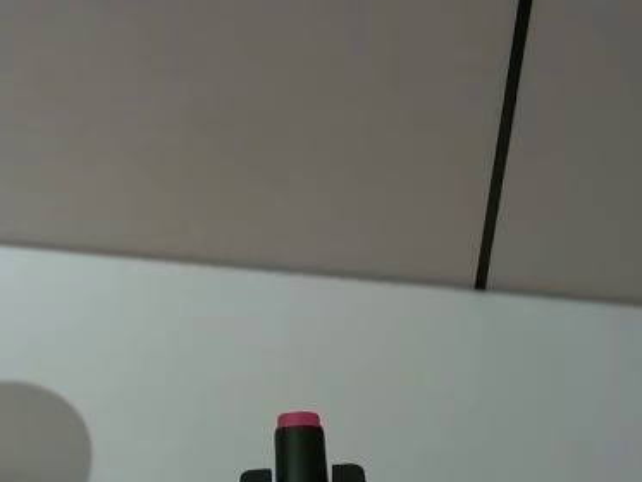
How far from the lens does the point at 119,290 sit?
1.006 ft

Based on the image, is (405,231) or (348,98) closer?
(348,98)

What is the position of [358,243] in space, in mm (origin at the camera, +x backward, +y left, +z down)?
(-290, -16, 1)

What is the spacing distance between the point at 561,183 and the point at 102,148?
0.184 metres

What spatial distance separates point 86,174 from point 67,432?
111 mm

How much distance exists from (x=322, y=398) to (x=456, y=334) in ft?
0.209

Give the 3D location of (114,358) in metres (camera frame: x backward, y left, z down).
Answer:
(-0.280, 0.087, 0.050)

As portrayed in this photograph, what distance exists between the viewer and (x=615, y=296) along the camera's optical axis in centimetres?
28.2

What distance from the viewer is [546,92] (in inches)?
9.35

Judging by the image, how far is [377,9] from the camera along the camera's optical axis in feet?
0.757

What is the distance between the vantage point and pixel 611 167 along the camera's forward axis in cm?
24.9

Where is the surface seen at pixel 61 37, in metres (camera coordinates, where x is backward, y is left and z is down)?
(-0.257, 0.098, -0.077)

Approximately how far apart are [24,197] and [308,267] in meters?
0.136

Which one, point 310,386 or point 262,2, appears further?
point 310,386

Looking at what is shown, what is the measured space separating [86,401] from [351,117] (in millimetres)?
152

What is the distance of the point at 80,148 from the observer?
286 mm

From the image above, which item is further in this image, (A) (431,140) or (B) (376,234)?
(B) (376,234)

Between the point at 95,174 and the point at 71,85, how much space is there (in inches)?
1.62

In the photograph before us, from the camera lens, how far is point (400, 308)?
295 mm

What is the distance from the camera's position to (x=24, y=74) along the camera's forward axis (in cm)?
26.9

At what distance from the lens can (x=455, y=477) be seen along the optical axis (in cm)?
23.3
